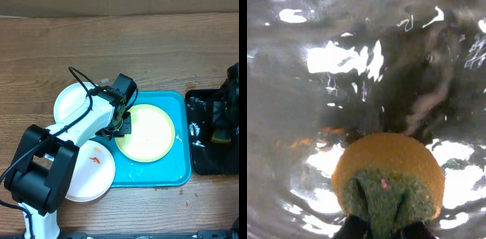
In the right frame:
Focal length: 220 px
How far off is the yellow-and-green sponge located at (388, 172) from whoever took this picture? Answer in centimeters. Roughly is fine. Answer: 7cm
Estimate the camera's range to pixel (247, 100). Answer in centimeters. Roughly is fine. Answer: 10cm
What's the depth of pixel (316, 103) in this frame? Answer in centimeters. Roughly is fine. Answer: 9cm
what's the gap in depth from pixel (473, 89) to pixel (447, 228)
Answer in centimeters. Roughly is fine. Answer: 3cm
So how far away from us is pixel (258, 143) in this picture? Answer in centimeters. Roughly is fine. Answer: 10cm
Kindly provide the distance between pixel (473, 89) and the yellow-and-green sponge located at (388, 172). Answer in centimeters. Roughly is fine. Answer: 5cm
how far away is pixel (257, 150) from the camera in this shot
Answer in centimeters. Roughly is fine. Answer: 11cm
